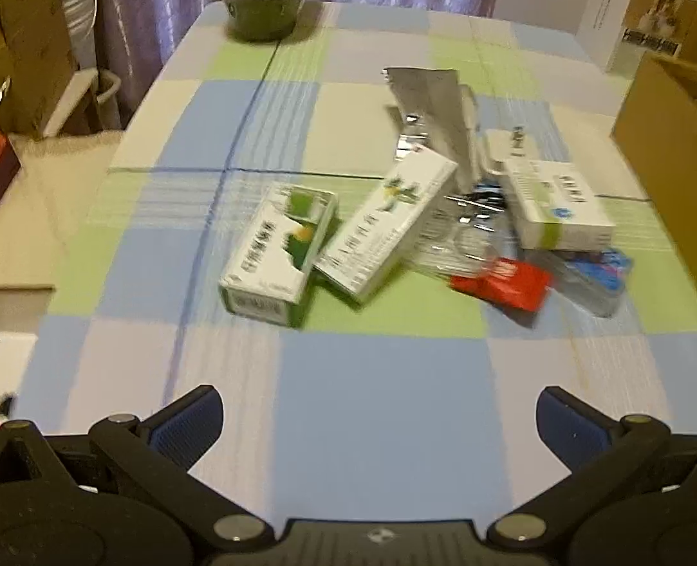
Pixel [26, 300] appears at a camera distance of 53.7 cm.
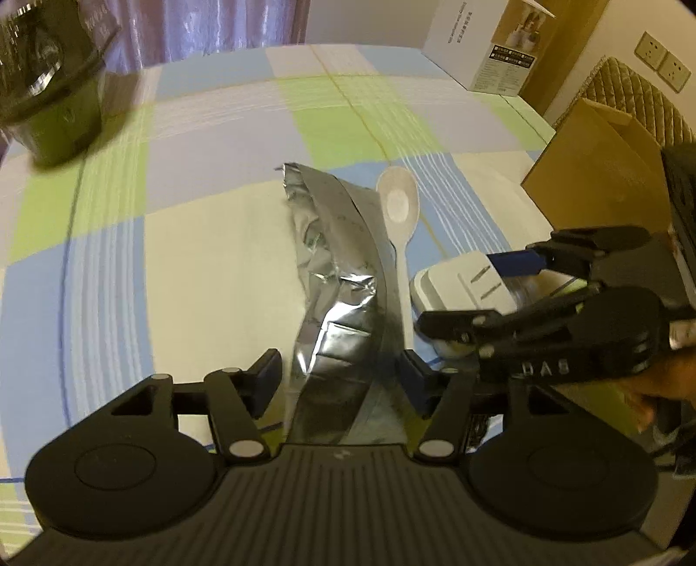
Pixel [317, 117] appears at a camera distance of 29.6 cm.
